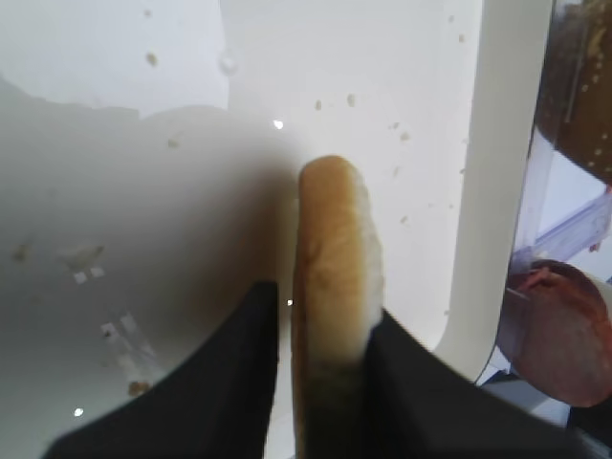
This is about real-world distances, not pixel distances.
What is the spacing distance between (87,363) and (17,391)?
0.67 inches

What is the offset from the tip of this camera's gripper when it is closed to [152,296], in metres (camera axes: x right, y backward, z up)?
(-0.046, -0.015, 0.002)

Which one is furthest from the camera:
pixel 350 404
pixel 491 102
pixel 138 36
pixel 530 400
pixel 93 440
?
pixel 530 400

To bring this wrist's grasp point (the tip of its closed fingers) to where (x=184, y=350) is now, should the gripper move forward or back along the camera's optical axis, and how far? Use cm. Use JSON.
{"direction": "forward", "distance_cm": 2.9}

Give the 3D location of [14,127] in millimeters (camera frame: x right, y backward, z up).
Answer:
(-63, -101, 17)

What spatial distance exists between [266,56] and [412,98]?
2.73 inches

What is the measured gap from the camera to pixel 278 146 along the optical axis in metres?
0.15

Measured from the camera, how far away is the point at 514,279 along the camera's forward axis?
24.5cm

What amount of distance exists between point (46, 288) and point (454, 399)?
0.326 ft

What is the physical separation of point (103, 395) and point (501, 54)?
189 mm

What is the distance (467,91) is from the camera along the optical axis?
20.0 centimetres

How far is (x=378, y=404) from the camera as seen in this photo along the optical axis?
0.234 ft

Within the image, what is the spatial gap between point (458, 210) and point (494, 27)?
84 millimetres

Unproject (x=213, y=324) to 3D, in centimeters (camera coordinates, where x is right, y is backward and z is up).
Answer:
(-3.1, -15.4, -3.8)

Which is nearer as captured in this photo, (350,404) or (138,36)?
(350,404)

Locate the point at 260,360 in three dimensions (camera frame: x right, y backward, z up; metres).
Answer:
(-0.009, -0.090, -0.029)

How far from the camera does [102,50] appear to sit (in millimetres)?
107

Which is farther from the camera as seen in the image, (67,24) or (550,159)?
(550,159)

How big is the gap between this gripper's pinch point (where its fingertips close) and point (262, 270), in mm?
42

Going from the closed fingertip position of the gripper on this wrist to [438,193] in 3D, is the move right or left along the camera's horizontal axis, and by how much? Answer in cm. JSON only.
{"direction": "right", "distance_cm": 5.8}

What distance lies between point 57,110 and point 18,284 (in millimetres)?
43

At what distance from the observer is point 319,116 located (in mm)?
153

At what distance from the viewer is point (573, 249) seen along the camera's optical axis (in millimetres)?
335

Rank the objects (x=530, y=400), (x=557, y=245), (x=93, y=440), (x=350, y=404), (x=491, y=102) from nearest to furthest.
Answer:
(x=93, y=440) < (x=350, y=404) < (x=491, y=102) < (x=557, y=245) < (x=530, y=400)

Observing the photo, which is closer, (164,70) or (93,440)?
(93,440)

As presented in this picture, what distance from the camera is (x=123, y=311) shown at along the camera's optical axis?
0.433ft

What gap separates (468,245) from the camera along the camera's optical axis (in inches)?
9.21
